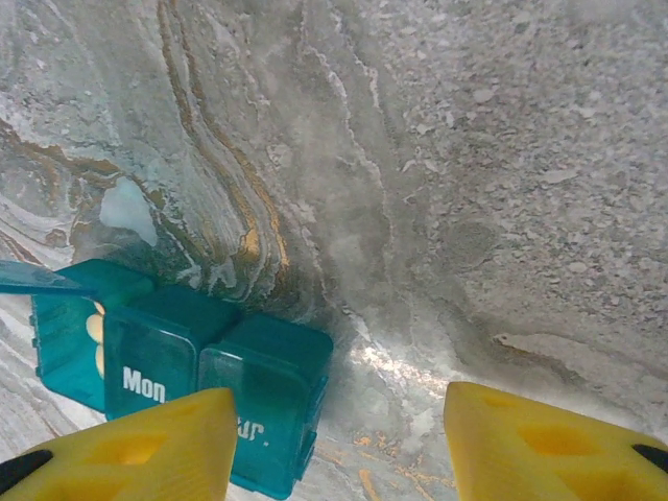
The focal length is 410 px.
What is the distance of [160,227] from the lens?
12.0cm

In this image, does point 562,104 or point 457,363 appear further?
point 457,363

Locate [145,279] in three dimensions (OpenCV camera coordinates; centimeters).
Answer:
(-5.8, 0.9, 12.4)

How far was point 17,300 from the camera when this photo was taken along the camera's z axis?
15.0 cm

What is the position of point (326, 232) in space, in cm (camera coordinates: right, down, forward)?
(-0.2, -0.5, 10.4)

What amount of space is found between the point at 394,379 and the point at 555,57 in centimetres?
8.3

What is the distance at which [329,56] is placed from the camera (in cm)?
9.2

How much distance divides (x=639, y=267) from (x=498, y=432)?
0.05m

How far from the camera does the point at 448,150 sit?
3.52 inches

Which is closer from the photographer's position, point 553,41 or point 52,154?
point 553,41

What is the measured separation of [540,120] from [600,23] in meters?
0.02

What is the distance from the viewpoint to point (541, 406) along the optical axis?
0.08 meters

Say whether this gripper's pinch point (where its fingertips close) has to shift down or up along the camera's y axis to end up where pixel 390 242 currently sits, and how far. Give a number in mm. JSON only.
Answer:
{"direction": "up", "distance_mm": 37}

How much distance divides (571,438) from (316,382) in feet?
0.17

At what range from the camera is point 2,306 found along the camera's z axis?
15.3 centimetres

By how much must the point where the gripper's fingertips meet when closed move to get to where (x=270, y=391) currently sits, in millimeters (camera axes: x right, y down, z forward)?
(-16, -3, 1)

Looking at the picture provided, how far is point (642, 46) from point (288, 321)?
9.8 centimetres

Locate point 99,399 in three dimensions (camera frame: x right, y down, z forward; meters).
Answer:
(-0.069, 0.043, 0.118)

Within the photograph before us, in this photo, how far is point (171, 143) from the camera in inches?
4.35

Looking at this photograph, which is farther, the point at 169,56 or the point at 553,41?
the point at 169,56

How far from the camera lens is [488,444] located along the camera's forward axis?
0.07 m

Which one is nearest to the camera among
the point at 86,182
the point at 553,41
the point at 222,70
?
the point at 553,41

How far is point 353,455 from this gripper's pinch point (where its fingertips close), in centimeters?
3.9

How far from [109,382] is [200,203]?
0.06 m

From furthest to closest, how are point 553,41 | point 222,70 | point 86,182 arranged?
point 86,182 > point 222,70 > point 553,41

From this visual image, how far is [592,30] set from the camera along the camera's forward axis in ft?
0.25

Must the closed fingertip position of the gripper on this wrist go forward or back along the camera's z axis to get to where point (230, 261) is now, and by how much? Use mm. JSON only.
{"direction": "forward", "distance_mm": 22}
